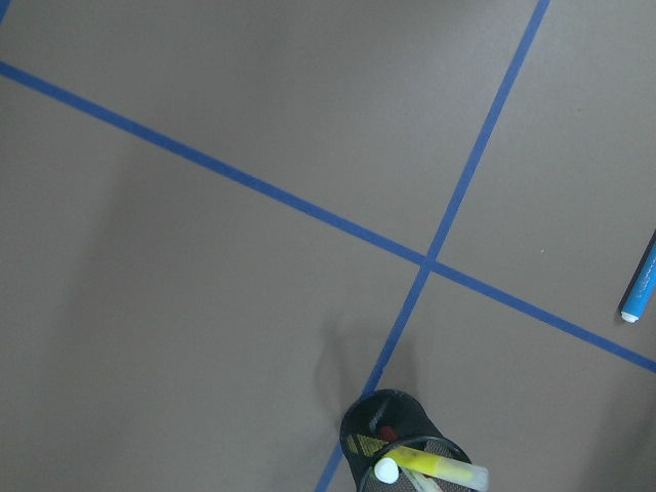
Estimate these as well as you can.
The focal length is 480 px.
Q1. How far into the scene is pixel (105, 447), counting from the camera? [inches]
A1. 15.9 in

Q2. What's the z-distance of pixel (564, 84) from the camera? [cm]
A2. 43.1 cm

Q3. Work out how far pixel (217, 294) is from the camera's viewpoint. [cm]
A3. 40.6 cm

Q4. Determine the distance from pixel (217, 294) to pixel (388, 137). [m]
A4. 0.200 m

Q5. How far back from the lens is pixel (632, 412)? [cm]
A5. 46.8 cm

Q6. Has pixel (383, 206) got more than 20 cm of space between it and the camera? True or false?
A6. true

